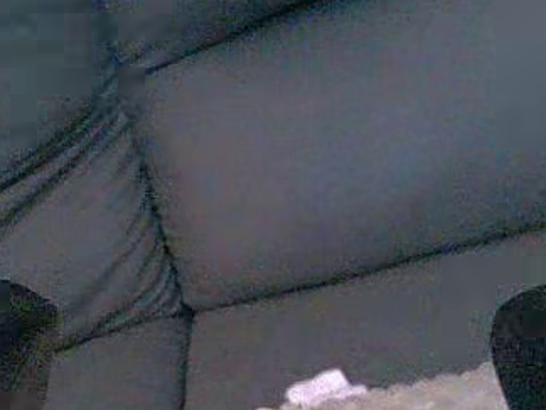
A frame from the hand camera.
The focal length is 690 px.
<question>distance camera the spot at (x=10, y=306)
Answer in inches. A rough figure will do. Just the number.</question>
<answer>3</answer>
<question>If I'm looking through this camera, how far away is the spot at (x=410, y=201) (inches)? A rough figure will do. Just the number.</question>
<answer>24</answer>
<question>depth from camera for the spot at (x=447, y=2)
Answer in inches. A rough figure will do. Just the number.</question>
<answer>25</answer>
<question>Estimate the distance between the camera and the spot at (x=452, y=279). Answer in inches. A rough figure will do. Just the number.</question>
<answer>23</answer>
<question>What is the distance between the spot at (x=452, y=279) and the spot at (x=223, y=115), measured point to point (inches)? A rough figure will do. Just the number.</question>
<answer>10</answer>
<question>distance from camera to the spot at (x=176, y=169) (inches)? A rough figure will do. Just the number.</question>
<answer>26</answer>
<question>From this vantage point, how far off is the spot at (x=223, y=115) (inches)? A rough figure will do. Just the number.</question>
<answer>26</answer>
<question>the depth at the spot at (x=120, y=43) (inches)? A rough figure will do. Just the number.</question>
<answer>26</answer>
